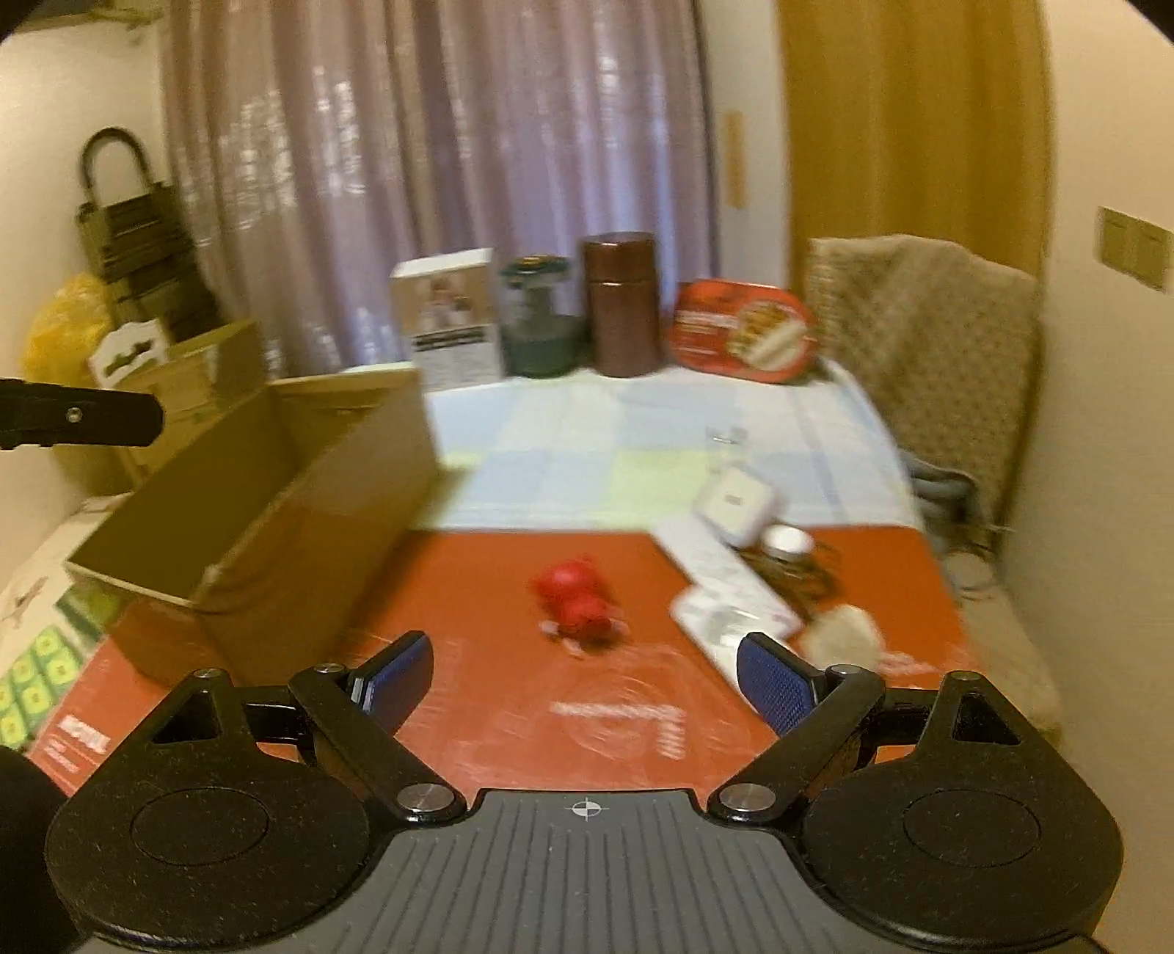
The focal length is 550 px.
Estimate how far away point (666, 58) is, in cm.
113.0
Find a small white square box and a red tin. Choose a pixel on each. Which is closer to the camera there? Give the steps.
Small white square box: at (738, 503), depth ≈ 43.6 cm
Red tin: at (745, 331), depth ≈ 67.8 cm
Depths: 43.6 < 67.8
Closer to the camera: small white square box
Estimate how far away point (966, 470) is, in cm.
77.5
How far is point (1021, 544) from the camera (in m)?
0.791
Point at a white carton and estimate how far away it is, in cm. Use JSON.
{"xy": [452, 327], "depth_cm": 71.4}
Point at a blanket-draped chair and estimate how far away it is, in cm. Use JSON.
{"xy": [932, 353], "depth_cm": 69.9}
